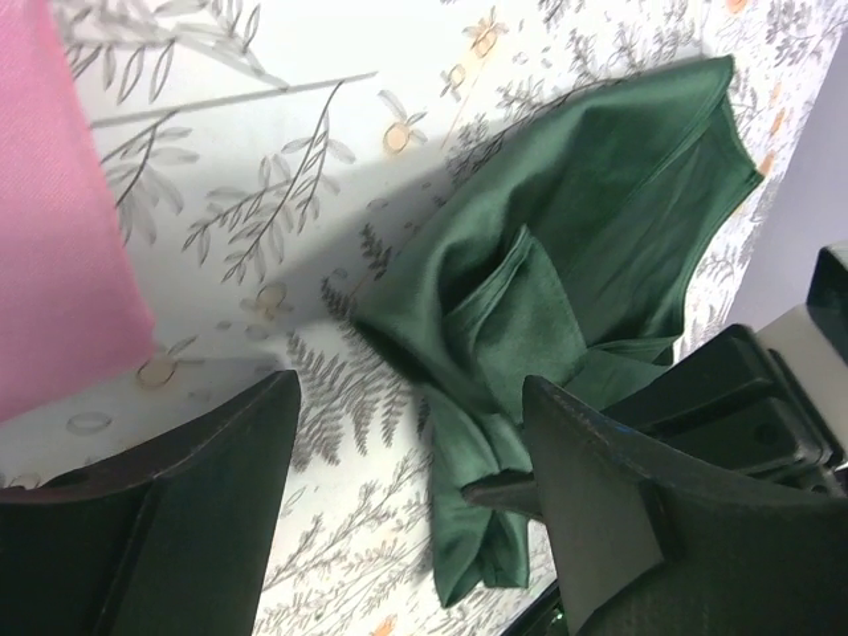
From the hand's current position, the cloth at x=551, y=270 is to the right.
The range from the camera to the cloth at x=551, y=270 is six inches.
